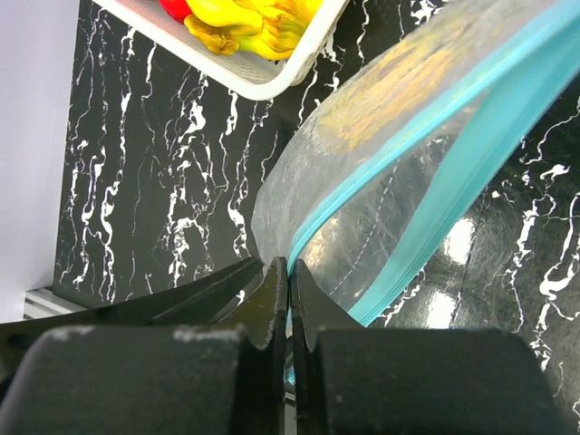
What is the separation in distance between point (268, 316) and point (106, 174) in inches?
20.49

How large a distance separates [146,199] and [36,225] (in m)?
0.238

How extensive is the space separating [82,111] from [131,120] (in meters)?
0.098

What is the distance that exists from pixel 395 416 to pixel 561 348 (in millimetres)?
407

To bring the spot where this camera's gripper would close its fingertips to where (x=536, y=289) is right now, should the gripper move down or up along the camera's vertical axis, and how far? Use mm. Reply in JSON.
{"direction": "down", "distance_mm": 47}

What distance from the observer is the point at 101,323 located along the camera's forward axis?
0.151m

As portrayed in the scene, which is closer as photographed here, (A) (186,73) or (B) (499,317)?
(B) (499,317)

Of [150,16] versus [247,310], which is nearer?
[247,310]

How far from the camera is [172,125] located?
18.70 inches

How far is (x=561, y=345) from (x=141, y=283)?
50.7cm

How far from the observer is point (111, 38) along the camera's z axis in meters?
0.504

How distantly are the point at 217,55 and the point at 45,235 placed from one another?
0.460 m

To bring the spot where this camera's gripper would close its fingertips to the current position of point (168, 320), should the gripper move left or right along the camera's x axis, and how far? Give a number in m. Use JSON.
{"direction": "left", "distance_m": 0.057}

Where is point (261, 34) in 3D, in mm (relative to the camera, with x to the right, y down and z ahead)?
(-32, -185, 350)

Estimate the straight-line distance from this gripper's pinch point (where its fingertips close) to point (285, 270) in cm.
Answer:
1.9

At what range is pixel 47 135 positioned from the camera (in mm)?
557

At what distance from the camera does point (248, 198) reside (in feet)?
1.450

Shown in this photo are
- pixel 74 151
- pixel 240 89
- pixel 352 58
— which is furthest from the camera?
pixel 74 151

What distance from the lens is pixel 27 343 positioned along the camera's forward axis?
0.129 meters

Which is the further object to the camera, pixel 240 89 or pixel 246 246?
pixel 246 246

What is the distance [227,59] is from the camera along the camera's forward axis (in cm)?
36.2

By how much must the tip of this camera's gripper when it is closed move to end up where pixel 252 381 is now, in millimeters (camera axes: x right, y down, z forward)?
(-4, 2, -102)

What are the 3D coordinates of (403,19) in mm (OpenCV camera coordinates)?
(115, -211, 367)

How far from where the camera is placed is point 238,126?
0.441 meters

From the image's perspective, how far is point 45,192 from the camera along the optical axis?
57.3 cm

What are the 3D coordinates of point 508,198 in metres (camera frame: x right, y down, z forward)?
(0.210, -0.023, 0.343)

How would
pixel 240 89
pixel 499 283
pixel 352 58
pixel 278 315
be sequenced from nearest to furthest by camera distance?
pixel 278 315, pixel 240 89, pixel 499 283, pixel 352 58
